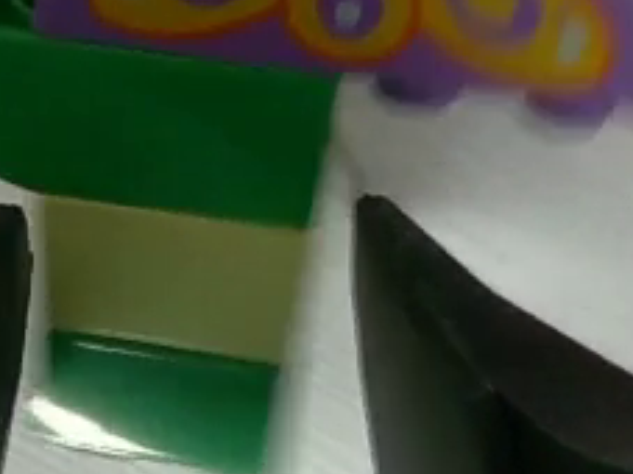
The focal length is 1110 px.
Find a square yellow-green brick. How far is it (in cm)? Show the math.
Pixel: (163, 280)
Endpoints: (46, 265), (297, 298)
Size in the image = sqrt((297 - 46)^2 + (298 - 265)^2) = 253 px
Actual size: about 3.0 cm
Depth = focal length * actual size / size in the image = 1110 * 3.0 / 253 = 13.2 cm
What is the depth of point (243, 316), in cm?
13.4
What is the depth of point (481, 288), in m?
0.107
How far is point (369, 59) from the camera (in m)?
0.109
